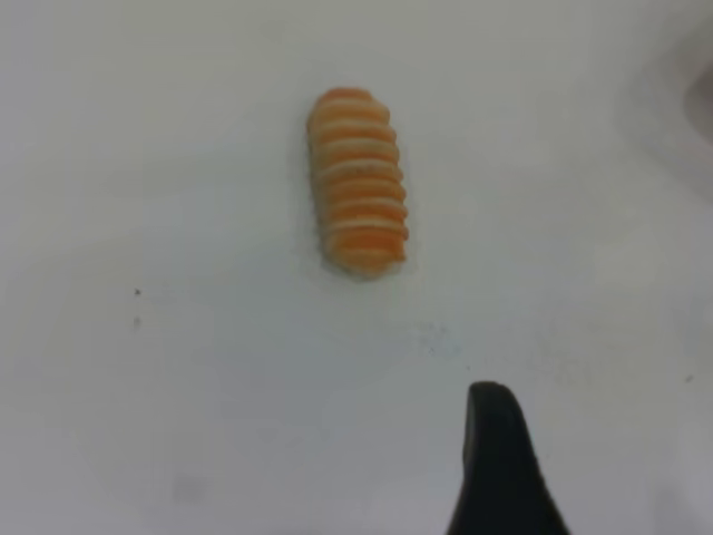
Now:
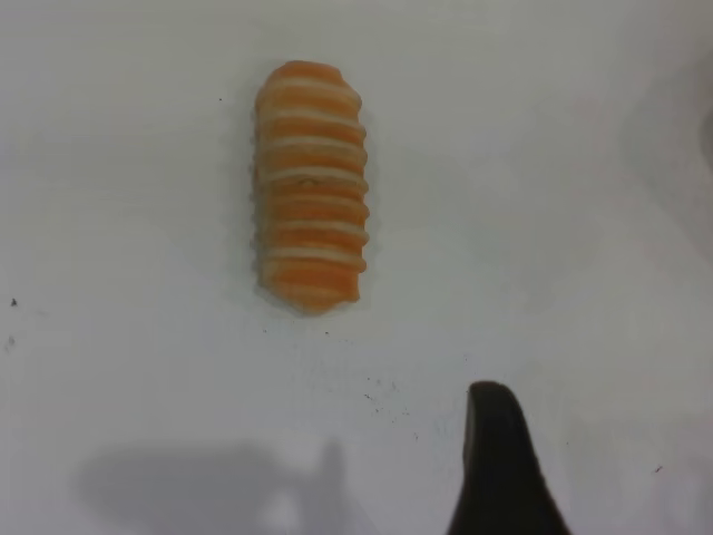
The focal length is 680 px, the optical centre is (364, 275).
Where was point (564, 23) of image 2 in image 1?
[551, 36]
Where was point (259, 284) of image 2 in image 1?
[323, 260]
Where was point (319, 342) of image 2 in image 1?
[377, 301]
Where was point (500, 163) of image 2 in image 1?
[512, 148]
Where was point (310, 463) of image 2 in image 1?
[380, 395]
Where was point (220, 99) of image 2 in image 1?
[278, 127]
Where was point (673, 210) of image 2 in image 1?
[668, 169]
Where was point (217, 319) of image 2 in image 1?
[293, 290]
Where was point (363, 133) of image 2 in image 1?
[394, 134]
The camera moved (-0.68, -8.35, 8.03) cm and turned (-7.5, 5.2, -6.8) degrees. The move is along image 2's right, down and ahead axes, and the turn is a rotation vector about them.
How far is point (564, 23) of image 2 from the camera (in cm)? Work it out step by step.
Same point in image 1: (551, 36)
Lens distortion: small
Without the rotation = (551, 36) rotated by (7.5, -5.2, 6.8) degrees = (527, -41)
Shift in y = -41 - 23 = -64 px
Pixels from centre = -41 - 275 = -316 px
Depth = (focal length * move down - pixels from centre * move ahead) / shift = (680 * (-8.35) - (-316) * 8.03) / (-64) = (-5678 - (-2537.48)) / (-64) = -3140.52 / (-64) = 49.1 cm
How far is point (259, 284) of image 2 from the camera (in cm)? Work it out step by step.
Same point in image 1: (323, 260)
Lens distortion: small
Without the rotation = (323, 260) rotated by (7.5, -5.2, 6.8) degrees = (267, 161)
Shift in y = 161 - 284 = -123 px
Pixels from centre = 161 - 275 = -114 px
Depth = (focal length * move down - pixels from centre * move ahead) / shift = (680 * (-8.35) - (-114) * 8.03) / (-123) = (-5678 - (-915.42)) / (-123) = -4762.58 / (-123) = 38.7 cm
